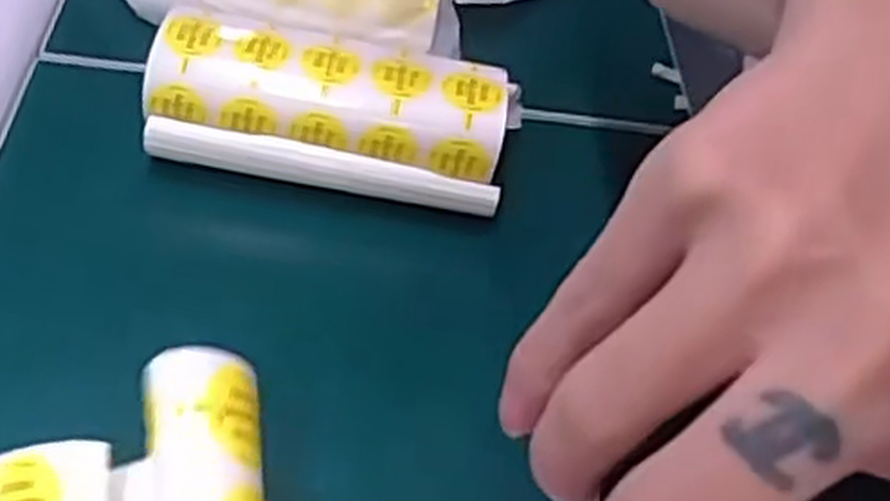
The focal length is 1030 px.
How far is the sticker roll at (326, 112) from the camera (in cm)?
48.5
